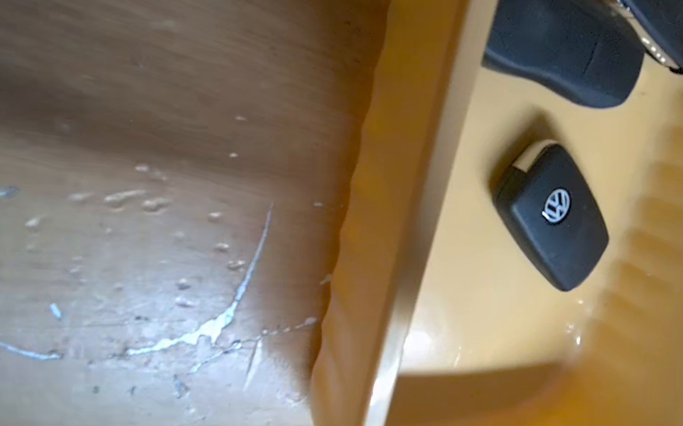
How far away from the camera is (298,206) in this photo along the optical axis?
0.158m

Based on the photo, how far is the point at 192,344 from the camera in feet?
0.533

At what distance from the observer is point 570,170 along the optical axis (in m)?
0.170

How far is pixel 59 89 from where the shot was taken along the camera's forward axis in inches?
5.14

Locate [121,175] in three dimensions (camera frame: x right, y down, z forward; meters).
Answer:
(-0.055, -0.009, 0.141)

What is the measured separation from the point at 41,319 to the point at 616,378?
22.3cm

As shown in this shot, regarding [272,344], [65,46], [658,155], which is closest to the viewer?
[65,46]

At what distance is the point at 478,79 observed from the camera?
0.526 ft

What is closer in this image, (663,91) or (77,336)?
(77,336)

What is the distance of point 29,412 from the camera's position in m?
0.154

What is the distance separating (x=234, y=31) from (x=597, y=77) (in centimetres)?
11.5

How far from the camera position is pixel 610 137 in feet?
0.618

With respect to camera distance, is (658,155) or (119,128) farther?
(658,155)

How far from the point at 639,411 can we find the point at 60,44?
9.51 inches

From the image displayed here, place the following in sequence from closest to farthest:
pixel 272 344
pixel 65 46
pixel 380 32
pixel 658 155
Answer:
pixel 65 46 → pixel 380 32 → pixel 272 344 → pixel 658 155

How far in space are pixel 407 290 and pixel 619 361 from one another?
16.6cm

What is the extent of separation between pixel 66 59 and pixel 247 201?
0.052 meters

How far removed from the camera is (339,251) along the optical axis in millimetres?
163

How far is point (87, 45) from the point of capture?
0.129m

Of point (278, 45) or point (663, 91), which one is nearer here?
point (278, 45)

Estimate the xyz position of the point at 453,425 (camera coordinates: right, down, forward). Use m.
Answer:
(0.053, 0.093, 0.212)

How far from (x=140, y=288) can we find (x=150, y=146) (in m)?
0.039

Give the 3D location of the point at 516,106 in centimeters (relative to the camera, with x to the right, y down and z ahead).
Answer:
(6.5, -3.7, 16.9)
